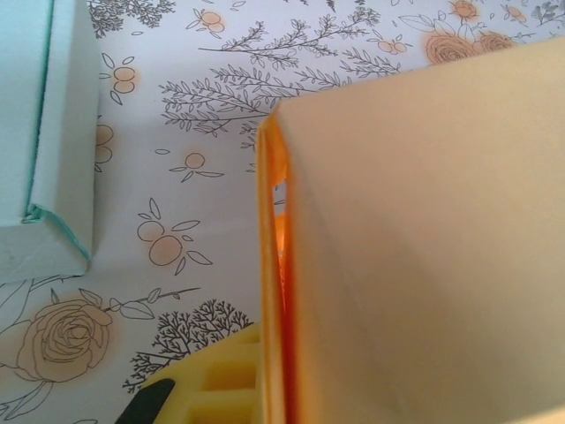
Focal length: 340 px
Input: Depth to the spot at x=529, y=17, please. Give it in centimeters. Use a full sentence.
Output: Relative to the camera, the spot at x=529, y=17 sits at a depth of 25.8 cm.
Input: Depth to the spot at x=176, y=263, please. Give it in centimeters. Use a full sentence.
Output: Relative to the camera, the spot at x=176, y=263 sits at a depth of 13.2 cm.
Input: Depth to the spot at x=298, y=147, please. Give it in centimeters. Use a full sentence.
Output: Relative to the camera, the spot at x=298, y=147 sits at a depth of 8.3 cm.
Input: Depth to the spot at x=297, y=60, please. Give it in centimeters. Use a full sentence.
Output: Relative to the camera, the spot at x=297, y=60 sits at a depth of 19.1 cm.
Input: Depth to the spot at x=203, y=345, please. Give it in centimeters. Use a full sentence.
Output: Relative to the camera, the spot at x=203, y=345 sits at a depth of 12.2 cm.
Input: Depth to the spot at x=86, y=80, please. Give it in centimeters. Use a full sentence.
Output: Relative to the camera, the spot at x=86, y=80 sits at a depth of 13.3 cm.
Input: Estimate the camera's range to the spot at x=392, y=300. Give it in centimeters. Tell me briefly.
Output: The depth at the spot at x=392, y=300 is 6.0 cm.
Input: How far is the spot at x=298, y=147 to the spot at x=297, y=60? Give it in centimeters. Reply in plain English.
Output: Straight-line distance, the spot at x=298, y=147 to the spot at x=297, y=60: 12.8 cm.
